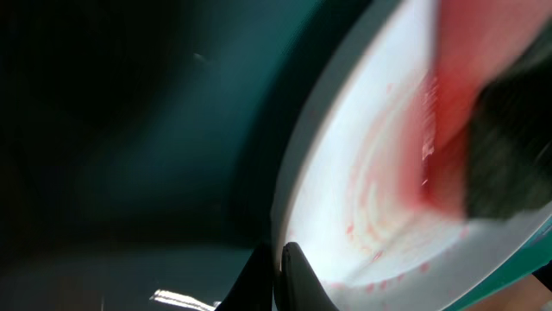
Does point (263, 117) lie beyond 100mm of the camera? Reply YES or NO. NO
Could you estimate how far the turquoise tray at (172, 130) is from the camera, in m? About 0.071m
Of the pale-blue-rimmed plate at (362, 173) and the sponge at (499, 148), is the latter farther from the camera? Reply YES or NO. YES
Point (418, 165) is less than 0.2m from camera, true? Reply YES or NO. YES
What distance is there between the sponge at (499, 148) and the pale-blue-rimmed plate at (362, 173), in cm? About 8.1cm
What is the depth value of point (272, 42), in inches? About 2.7in
